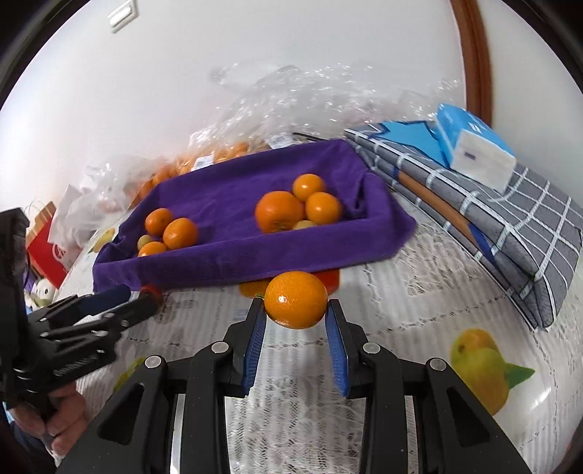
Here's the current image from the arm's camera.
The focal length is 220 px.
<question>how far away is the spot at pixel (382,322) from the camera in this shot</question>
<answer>0.134m</answer>
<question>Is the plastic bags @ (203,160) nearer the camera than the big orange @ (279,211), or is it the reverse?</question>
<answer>The big orange</answer>
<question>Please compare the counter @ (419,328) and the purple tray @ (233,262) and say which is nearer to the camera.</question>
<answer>The counter</answer>
